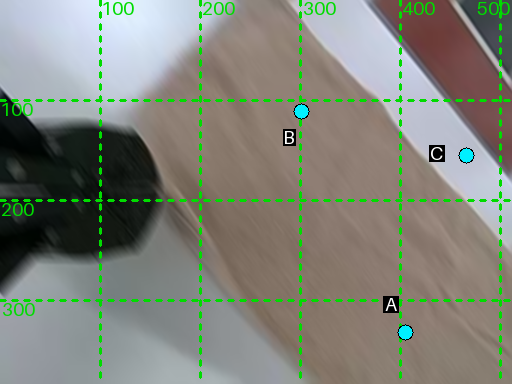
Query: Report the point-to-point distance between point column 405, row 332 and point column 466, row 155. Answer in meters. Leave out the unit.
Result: 0.308
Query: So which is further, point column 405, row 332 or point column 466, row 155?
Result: point column 466, row 155
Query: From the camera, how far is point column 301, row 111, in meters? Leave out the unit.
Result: 0.365
